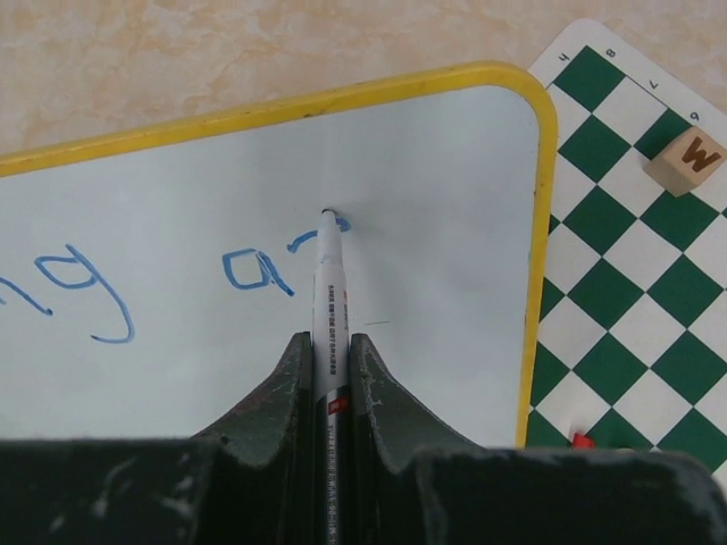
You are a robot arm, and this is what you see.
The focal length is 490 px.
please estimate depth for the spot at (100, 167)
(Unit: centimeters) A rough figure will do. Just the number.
16
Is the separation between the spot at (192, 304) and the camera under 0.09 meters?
No.
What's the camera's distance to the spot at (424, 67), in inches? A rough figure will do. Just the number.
15
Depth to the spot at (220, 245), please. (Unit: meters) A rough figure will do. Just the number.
0.19
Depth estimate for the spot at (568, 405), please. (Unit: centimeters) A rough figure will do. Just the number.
34
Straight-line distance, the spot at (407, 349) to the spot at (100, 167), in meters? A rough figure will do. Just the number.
0.15
